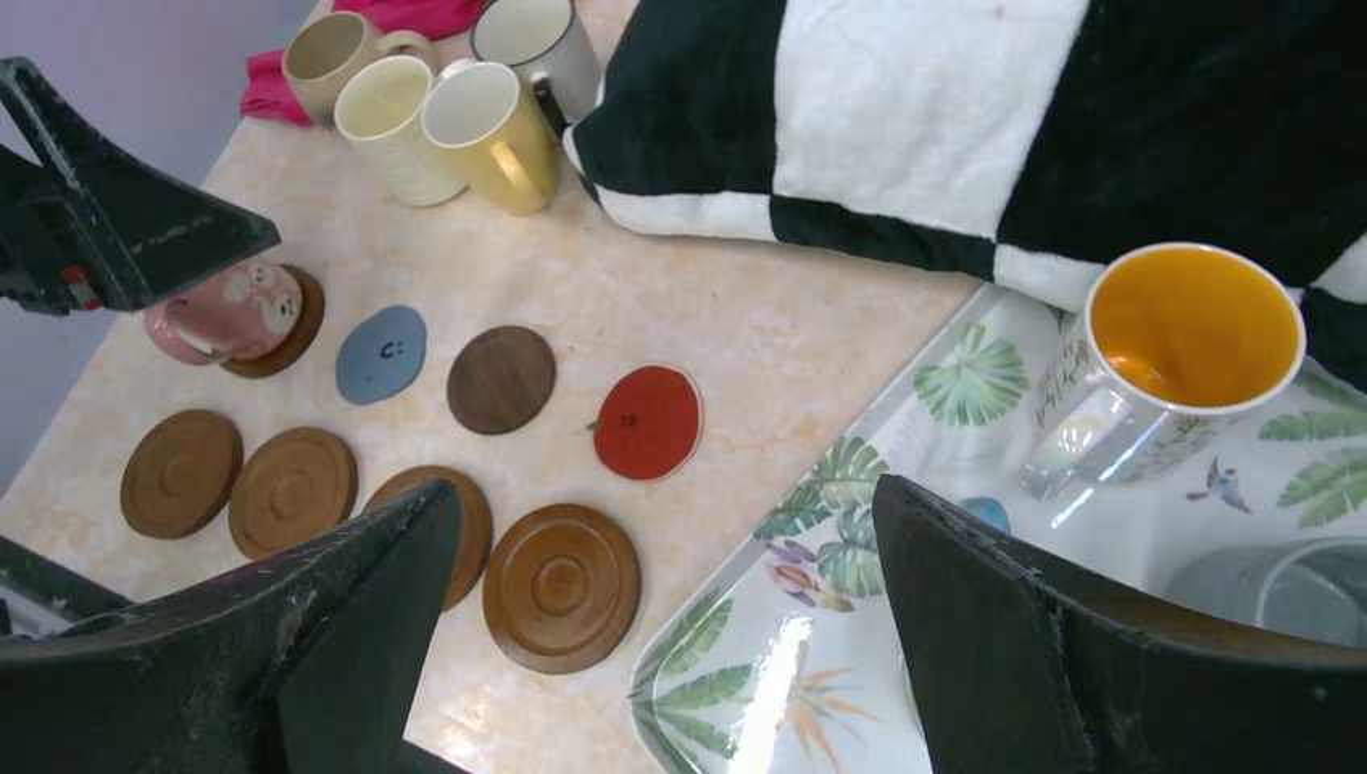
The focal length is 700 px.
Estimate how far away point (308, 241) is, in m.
0.650
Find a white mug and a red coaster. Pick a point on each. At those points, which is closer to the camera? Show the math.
White mug: at (382, 100), depth ≈ 59.6 cm
Red coaster: at (647, 428), depth ≈ 49.5 cm
Compare the depths: 49.5 < 59.6
Closer: red coaster
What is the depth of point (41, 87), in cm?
26.6
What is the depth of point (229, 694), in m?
0.072
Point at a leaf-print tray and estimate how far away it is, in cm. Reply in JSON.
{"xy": [766, 676], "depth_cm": 41.3}
